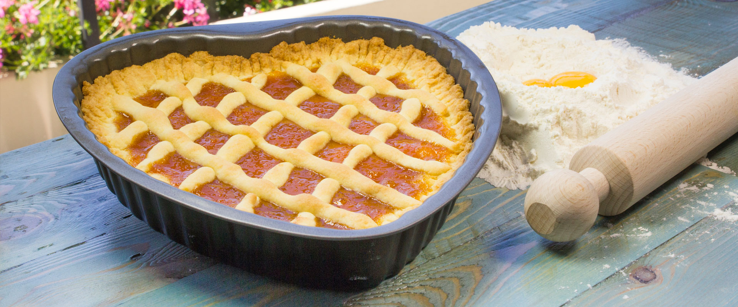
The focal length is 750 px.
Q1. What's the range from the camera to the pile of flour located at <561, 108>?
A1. 47.8 centimetres or so.

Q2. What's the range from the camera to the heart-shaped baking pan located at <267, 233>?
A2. 36.9 centimetres or so.

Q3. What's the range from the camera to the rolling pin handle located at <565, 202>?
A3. 39.7 centimetres or so.

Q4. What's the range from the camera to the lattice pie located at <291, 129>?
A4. 49.1 centimetres or so.

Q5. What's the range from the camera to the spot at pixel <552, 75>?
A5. 55.9 centimetres or so.

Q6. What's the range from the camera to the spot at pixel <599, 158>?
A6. 42.9 centimetres or so.

